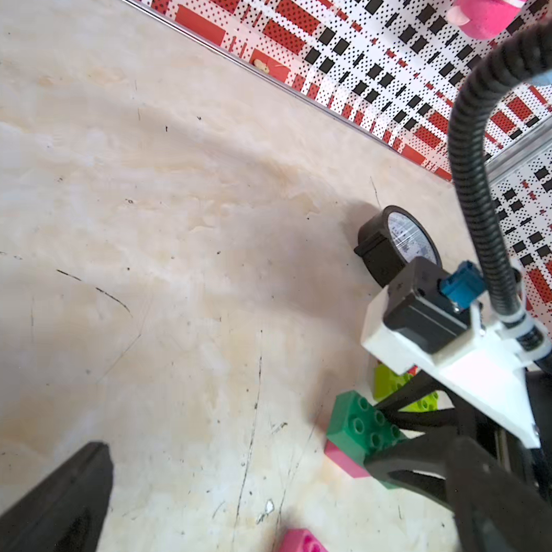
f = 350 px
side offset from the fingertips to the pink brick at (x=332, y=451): 0.04 meters right.
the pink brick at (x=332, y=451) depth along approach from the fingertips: 0.11 meters.
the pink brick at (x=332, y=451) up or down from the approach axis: Down.
